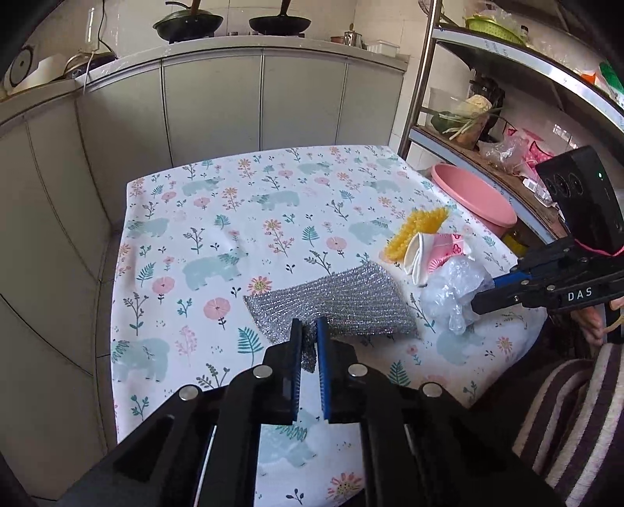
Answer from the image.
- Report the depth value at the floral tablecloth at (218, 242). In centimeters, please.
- Roughly 23.9 centimeters from the viewpoint.
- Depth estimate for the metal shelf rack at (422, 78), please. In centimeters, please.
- Its depth is about 53.1 centimeters.
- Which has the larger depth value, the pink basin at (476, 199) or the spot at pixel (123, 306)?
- The pink basin at (476, 199) sits farther back.
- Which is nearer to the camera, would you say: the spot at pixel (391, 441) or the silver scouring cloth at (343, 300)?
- Closer: the spot at pixel (391, 441)
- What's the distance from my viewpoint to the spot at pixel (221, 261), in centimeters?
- Somewhere near 22.2 centimeters.
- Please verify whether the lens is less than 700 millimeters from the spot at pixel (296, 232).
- Yes
